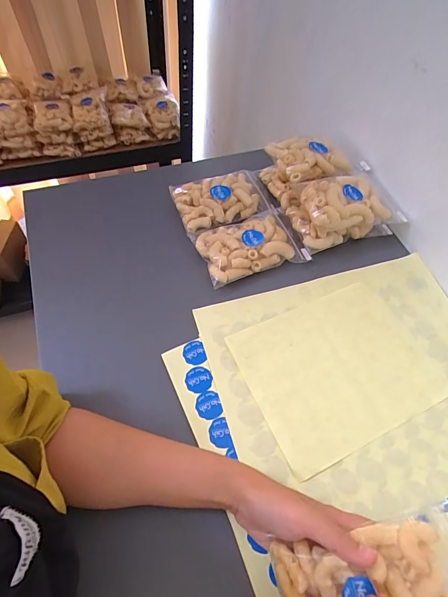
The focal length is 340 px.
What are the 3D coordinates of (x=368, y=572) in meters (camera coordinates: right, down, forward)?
(0.097, 0.184, 0.232)

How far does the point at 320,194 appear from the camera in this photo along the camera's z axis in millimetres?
457

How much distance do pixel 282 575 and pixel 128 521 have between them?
13.2 centimetres

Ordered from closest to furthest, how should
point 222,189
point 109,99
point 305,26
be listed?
point 222,189 < point 305,26 < point 109,99

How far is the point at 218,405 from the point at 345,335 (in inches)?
6.87

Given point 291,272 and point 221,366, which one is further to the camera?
point 291,272

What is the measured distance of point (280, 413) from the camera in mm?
355

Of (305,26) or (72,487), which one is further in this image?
(305,26)

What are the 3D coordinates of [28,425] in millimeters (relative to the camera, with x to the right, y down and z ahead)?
(-150, 97, 264)

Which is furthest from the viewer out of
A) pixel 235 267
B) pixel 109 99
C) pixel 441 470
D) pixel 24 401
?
pixel 109 99

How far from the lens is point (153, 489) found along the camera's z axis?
284 mm

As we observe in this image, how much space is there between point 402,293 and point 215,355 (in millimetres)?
260

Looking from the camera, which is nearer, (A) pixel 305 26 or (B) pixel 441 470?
(B) pixel 441 470

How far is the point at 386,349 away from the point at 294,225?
0.663 feet

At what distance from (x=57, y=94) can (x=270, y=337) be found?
0.90 meters

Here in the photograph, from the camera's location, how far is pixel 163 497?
0.28 m

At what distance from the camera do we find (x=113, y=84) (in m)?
0.99

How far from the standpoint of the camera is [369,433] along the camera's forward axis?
0.35 metres

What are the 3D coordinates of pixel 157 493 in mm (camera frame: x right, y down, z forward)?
(-55, 161, 285)

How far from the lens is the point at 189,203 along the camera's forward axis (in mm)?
490

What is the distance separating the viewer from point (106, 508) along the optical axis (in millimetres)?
290

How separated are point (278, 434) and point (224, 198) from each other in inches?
12.56

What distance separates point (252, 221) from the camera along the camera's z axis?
472 millimetres
